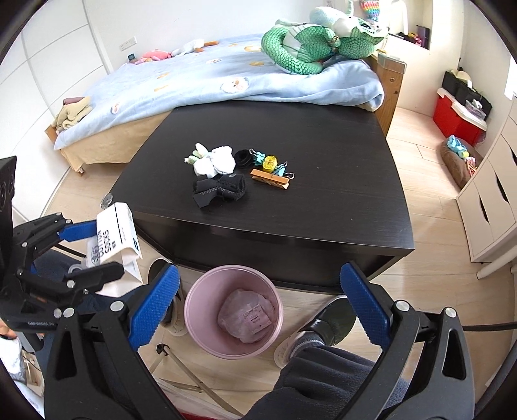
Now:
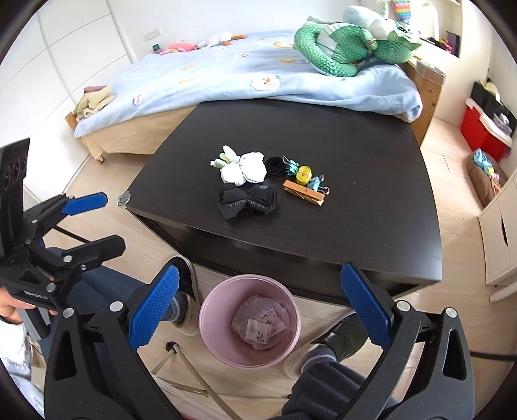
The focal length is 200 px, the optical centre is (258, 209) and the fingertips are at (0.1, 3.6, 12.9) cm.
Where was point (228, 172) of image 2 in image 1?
[200, 165]
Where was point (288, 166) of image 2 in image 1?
[255, 158]
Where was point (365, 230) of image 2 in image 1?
[331, 207]
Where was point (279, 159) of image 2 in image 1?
[246, 152]
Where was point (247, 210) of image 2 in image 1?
[219, 197]
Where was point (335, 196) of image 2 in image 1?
[300, 180]
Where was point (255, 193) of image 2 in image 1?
[225, 181]
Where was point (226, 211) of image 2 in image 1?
[199, 200]
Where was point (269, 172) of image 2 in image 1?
[238, 163]
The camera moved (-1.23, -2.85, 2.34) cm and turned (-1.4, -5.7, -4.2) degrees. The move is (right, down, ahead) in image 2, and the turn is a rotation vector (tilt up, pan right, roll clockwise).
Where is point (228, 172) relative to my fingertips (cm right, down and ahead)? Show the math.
Match in image 1: (200, 165)
Lens distortion: too large to triangulate
Depth by eye ≈ 28.6 cm
Right of the camera = (x − centre x) × depth ÷ focal length = (228 − 258) × 28.6 ÷ 200 = -4.3 cm
Down from the camera = (y − centre y) × depth ÷ focal length = (172 − 209) × 28.6 ÷ 200 = -5.3 cm
From the fingertips = (right, down, depth) − fingertips = (-4.3, -5.3, 28.6) − (0.1, 3.6, 12.9) = (-4.4, -8.9, 15.7) cm
Is that point where the fingertips would close? no
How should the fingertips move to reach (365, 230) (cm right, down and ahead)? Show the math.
Match in image 1: (331, 207)
Lens distortion: too large to triangulate
Depth by eye ≈ 23.9 cm
Right of the camera ≈ 14.4 cm
Down from the camera ≈ 2.8 cm
From the fingertips = (right, down, depth) − fingertips = (14.4, 2.8, 23.9) − (0.1, 3.6, 12.9) = (14.3, -0.8, 11.0) cm
Is that point where the fingertips would close? no
